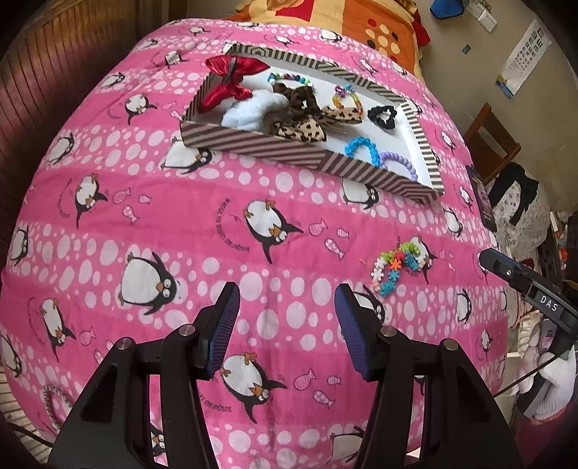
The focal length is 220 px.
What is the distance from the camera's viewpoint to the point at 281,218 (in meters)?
0.20

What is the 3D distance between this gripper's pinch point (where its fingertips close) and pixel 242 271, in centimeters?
5.9

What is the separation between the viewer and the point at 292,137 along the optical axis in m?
0.19

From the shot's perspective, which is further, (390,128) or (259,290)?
(390,128)

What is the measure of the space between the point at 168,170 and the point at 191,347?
0.18 meters

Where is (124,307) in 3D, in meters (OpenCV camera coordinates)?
(-0.130, 0.058, 0.139)

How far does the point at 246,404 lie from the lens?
0.14 m

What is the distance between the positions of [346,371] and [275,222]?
150 mm

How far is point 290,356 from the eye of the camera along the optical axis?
162mm

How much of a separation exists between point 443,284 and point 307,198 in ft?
0.69

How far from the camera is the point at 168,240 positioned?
169mm

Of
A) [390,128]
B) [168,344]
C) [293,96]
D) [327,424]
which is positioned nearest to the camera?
[168,344]

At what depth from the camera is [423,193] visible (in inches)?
9.67

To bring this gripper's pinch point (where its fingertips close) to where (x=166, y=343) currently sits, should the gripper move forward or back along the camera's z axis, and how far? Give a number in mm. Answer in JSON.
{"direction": "back", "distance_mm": 64}

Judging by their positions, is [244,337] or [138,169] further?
[138,169]

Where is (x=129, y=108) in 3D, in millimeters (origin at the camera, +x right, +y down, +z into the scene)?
(-203, -165, 199)

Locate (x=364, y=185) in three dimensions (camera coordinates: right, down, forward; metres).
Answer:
(0.093, -0.060, 0.249)

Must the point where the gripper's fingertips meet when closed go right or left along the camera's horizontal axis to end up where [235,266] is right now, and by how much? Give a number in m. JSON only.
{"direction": "left", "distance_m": 0.041}

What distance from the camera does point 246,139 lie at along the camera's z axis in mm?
194

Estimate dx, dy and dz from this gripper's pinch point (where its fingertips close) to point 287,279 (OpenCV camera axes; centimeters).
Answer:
(0.2, 0.2, 5.5)

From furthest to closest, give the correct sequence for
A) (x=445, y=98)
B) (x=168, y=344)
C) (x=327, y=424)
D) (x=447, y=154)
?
(x=445, y=98) → (x=447, y=154) → (x=327, y=424) → (x=168, y=344)

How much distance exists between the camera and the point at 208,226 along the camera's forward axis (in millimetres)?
183

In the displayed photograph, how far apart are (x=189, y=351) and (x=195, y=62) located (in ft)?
1.32

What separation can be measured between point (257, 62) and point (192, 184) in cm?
17.5

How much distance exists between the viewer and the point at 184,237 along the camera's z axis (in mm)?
174

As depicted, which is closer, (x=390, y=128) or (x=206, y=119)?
(x=206, y=119)

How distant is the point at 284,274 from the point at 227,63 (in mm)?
256
